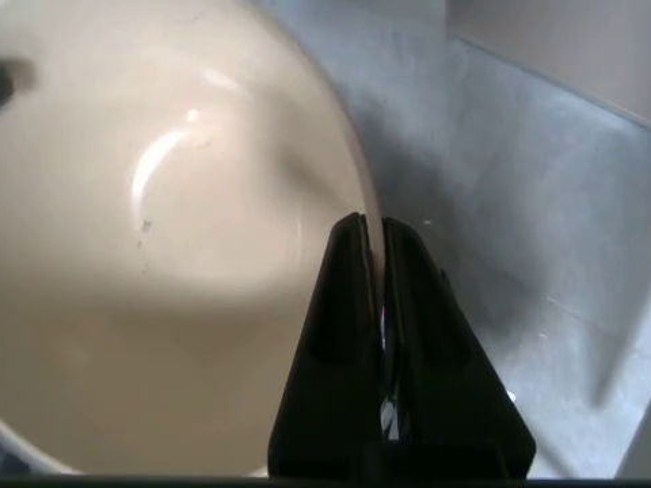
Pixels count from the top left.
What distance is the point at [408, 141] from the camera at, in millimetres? 685
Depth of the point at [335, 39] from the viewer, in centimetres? 70.2
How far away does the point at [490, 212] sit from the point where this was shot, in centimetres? 65.8
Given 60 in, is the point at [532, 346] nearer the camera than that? Yes.
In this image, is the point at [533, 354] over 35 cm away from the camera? Yes.
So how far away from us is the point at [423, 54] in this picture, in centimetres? 65.8
